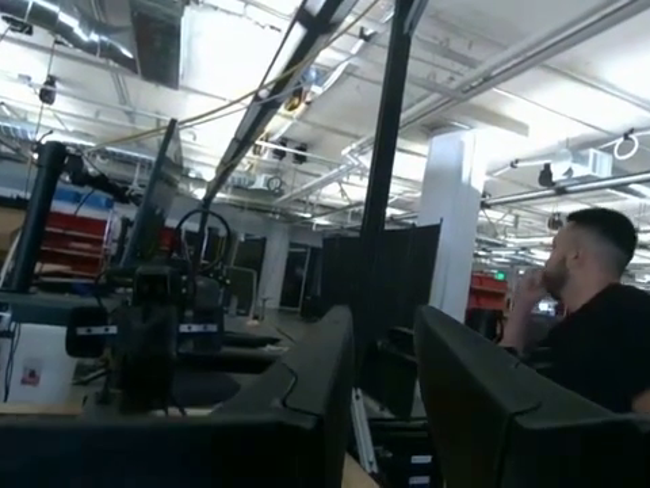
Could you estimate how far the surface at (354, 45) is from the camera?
3.46 m
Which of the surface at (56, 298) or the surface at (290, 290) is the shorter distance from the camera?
the surface at (56, 298)
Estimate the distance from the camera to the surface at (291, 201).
5.53 m
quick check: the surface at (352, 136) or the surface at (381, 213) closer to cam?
the surface at (381, 213)
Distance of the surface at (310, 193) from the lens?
5.57 m
